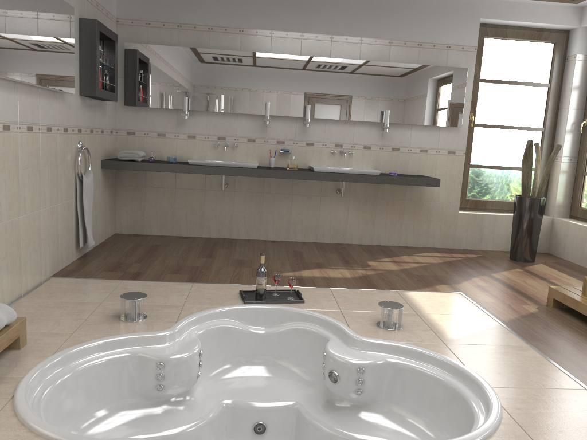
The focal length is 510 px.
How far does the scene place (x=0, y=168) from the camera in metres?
2.84

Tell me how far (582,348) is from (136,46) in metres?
4.47

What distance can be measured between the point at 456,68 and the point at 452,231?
5.59 ft

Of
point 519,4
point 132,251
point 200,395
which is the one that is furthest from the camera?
point 519,4

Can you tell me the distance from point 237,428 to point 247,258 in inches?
75.0

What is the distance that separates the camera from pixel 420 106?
521 centimetres

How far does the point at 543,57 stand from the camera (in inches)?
216

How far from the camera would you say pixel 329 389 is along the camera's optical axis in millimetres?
2902

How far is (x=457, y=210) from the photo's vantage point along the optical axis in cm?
550

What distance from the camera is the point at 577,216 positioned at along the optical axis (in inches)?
214

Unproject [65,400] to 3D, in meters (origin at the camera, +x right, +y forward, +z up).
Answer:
(-1.04, 2.31, -0.82)

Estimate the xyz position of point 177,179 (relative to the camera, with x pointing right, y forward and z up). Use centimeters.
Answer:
(-119, 524, 42)

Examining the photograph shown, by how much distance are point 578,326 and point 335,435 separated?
1.78 m

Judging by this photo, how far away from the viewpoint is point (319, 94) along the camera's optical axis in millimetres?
5121

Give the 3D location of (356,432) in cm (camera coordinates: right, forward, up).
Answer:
(32, 261, -109)

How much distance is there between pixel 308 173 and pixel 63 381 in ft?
9.94

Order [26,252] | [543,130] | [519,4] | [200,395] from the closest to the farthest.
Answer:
[200,395], [26,252], [519,4], [543,130]

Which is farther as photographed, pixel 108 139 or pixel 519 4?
pixel 519 4

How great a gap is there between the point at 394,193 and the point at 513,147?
1.47 m

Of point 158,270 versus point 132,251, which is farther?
point 132,251

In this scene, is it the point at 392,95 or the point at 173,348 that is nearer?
the point at 173,348

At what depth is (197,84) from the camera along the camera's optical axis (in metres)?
5.02

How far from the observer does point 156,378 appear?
256cm
